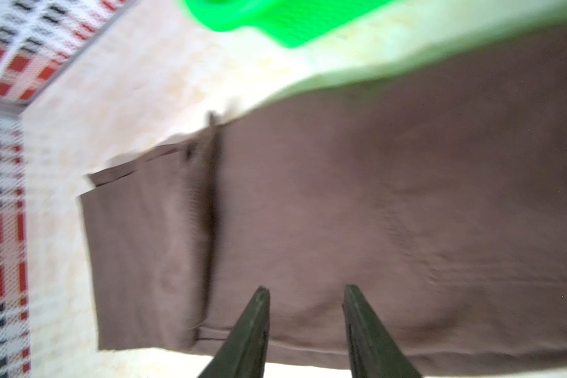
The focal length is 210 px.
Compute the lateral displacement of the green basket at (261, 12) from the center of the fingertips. Around 0.029 m to the left.
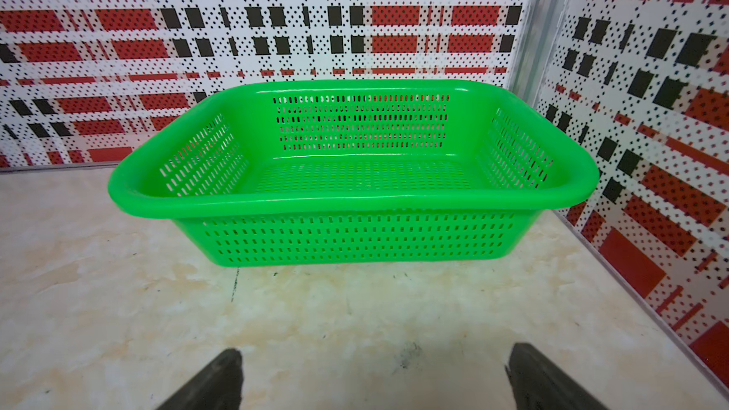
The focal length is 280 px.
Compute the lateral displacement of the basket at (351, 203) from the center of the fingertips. Around 0.015 m to the left.
